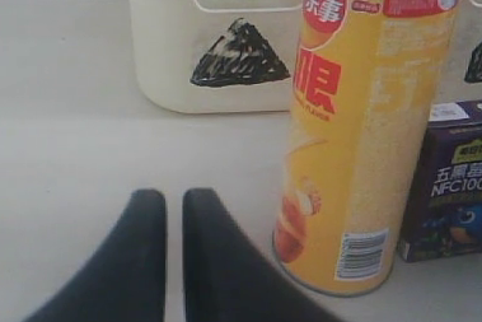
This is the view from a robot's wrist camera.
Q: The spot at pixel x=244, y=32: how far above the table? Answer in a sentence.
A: Relative to the table, the height of the spot at pixel x=244, y=32 is 0.076 meters.
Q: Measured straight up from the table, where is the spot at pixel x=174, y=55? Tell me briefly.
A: The spot at pixel x=174, y=55 is 0.057 meters above the table.
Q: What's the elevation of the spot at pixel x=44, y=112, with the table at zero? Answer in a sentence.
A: Measured up from the table, the spot at pixel x=44, y=112 is at 0.000 meters.
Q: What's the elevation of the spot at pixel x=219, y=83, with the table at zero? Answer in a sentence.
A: Measured up from the table, the spot at pixel x=219, y=83 is at 0.032 meters.
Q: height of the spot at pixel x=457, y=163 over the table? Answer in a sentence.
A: Relative to the table, the height of the spot at pixel x=457, y=163 is 0.074 meters.
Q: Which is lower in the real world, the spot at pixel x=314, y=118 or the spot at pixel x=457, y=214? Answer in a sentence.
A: Of the spot at pixel x=314, y=118 and the spot at pixel x=457, y=214, the spot at pixel x=457, y=214 is lower.
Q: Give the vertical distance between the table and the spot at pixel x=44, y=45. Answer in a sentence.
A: Measured up from the table, the spot at pixel x=44, y=45 is at 0.000 meters.
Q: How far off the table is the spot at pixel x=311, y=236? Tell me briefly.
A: The spot at pixel x=311, y=236 is 0.038 meters above the table.
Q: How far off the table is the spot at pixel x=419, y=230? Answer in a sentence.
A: Relative to the table, the height of the spot at pixel x=419, y=230 is 0.027 meters.
